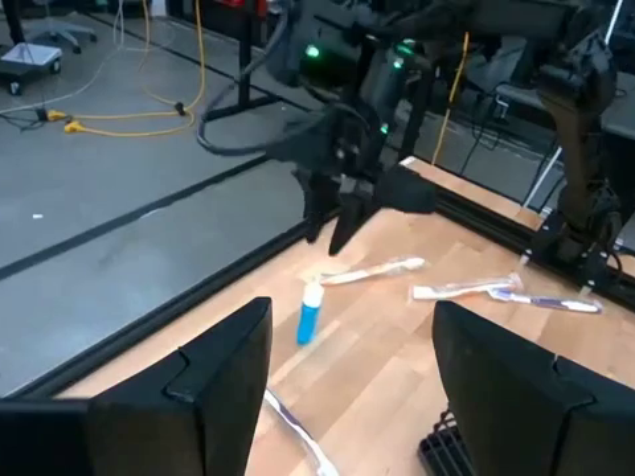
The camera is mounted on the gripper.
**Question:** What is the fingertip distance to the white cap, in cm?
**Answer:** 41.8

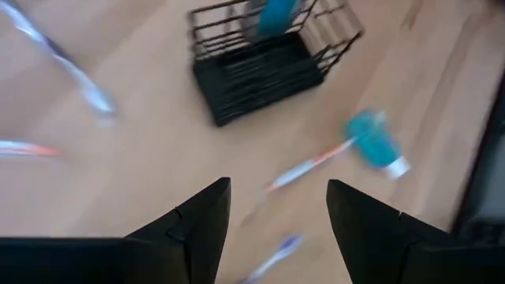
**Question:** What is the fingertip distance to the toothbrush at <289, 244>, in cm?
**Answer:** 20.5

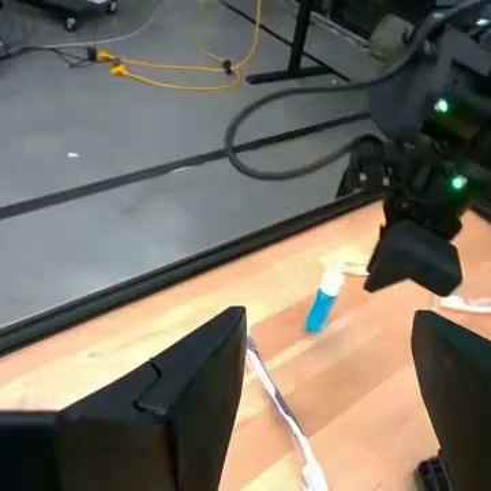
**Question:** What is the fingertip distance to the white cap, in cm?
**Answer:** 39.3

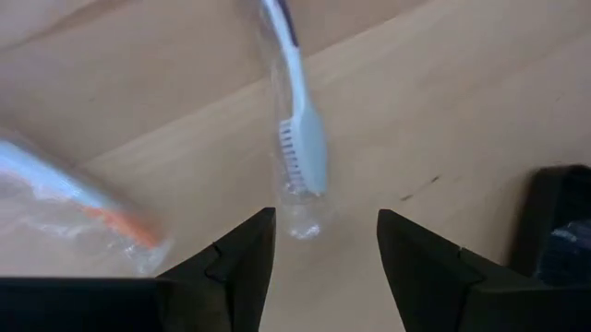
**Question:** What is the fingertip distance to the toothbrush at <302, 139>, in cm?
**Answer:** 3.5

